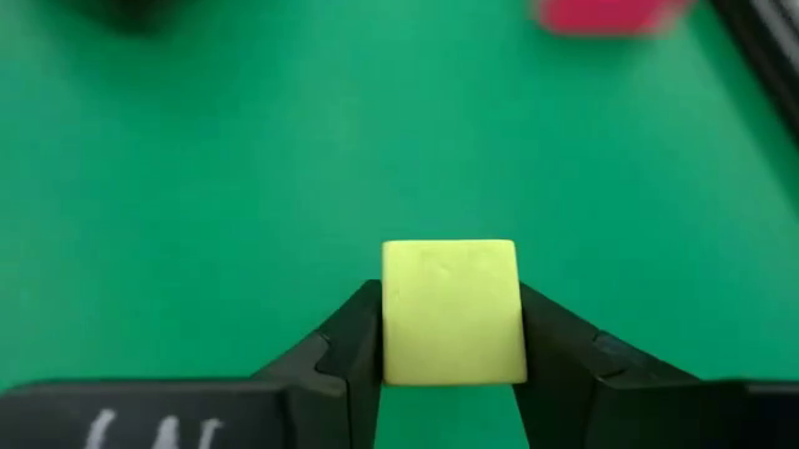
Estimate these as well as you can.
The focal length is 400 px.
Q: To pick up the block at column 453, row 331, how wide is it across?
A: 30 mm
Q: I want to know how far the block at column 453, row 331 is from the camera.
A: 82 mm
